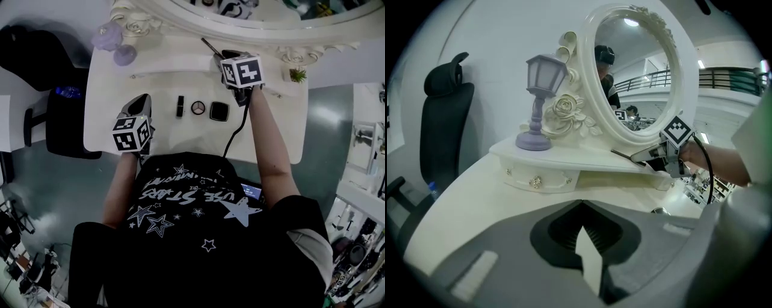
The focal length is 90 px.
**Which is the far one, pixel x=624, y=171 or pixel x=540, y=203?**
Comparing how far pixel x=624, y=171 and pixel x=540, y=203 are from the camera, the farther is pixel x=624, y=171.

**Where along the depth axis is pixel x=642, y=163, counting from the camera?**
Pixel x=642, y=163 appears at a camera distance of 27.0 centimetres.

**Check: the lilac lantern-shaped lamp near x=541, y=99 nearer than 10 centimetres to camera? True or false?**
False.

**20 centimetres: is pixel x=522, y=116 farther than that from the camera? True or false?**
True.

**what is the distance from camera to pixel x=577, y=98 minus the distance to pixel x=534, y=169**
From the camera, pixel x=577, y=98 is more distant than pixel x=534, y=169 by 6.6 centimetres.

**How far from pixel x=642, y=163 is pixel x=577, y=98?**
In the real scene, pixel x=577, y=98 and pixel x=642, y=163 are separated by 28.7 centimetres, point to point.

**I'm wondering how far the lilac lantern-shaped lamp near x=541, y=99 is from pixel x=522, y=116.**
In the real scene, pixel x=522, y=116 and the lilac lantern-shaped lamp near x=541, y=99 are separated by 20.0 centimetres, point to point.

